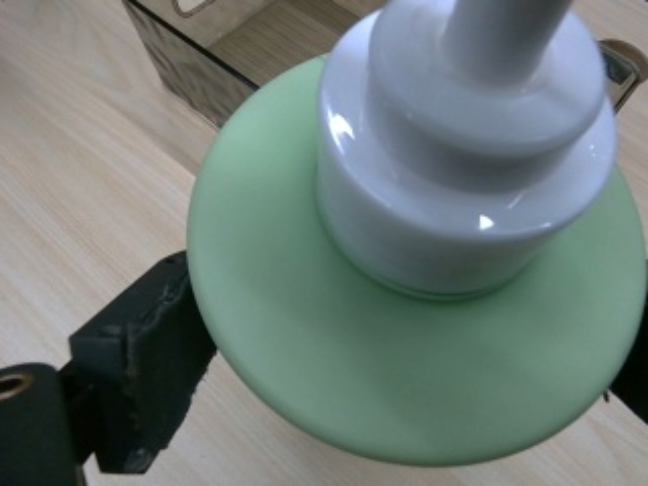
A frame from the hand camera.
The range from the camera to the spot at pixel <282, 282> is 2.7 in.
By my estimate, the spot at pixel <154, 98> is 12.5 in from the camera.
The spot at pixel <347, 387> has a depth from the camera of 2.5 in.
The z-distance from the camera to the spot at pixel <288, 21> is 13.6 in.
The z-distance from the camera to the spot at pixel <181, 272> is 3.3 in.
Of the spot at pixel <5, 71> and the spot at pixel <169, 280>, the one sitting further away is the spot at pixel <5, 71>.
